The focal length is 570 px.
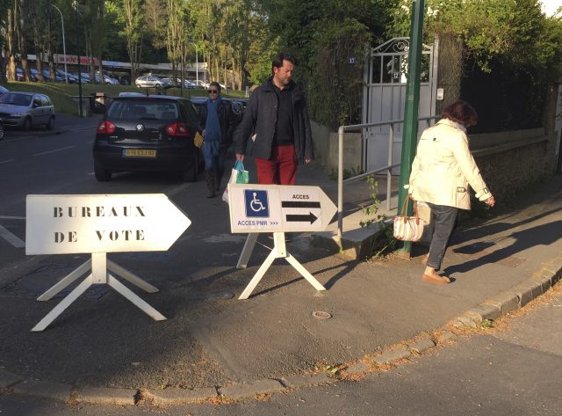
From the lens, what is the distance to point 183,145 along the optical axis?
10.5m

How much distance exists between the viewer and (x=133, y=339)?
13.6ft

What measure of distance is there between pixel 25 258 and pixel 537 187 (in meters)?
13.1

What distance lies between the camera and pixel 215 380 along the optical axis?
3631mm

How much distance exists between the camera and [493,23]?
35.0 feet

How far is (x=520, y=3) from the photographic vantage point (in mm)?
10844

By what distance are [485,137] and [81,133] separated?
19.1 metres

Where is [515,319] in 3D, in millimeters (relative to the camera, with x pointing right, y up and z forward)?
(2120, -1006, 5113)

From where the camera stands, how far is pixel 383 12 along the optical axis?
12.0 meters

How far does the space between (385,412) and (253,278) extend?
76.7 inches

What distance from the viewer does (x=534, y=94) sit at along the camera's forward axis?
15234 millimetres

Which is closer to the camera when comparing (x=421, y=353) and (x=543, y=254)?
(x=421, y=353)

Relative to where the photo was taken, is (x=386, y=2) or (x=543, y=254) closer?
(x=543, y=254)

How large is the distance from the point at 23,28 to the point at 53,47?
18775mm

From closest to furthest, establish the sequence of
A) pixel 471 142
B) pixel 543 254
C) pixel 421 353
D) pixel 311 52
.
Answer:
pixel 421 353
pixel 543 254
pixel 471 142
pixel 311 52

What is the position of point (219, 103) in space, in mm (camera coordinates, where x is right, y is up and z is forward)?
(-996, 1682, 9117)

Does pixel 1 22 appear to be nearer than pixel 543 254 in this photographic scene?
No

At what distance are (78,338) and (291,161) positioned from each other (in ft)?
9.45

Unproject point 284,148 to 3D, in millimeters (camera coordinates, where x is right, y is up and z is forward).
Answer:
(33, 632, 5992)

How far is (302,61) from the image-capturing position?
1439cm

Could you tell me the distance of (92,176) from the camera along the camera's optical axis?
12.0 metres

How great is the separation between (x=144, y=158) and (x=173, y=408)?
24.7 ft

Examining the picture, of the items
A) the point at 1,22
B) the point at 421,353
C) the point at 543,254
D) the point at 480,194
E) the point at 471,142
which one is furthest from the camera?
the point at 1,22
